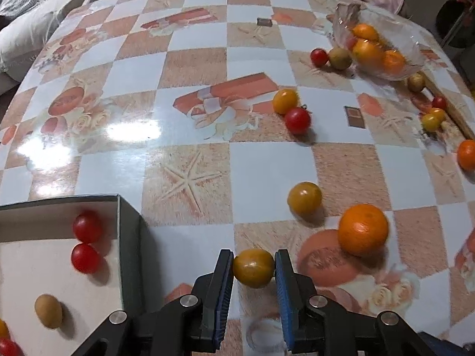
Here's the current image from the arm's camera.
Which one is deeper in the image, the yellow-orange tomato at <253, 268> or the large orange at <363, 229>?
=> Farther: the large orange
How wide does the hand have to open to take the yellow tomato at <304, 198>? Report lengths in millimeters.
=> About 24 millimeters, judging by the image.
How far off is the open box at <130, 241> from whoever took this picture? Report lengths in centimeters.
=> About 12.8 centimeters.
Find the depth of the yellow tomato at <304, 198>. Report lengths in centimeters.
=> Estimated at 15.0 centimeters.
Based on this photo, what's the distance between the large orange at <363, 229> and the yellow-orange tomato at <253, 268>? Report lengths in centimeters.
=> Estimated: 7.4 centimeters.
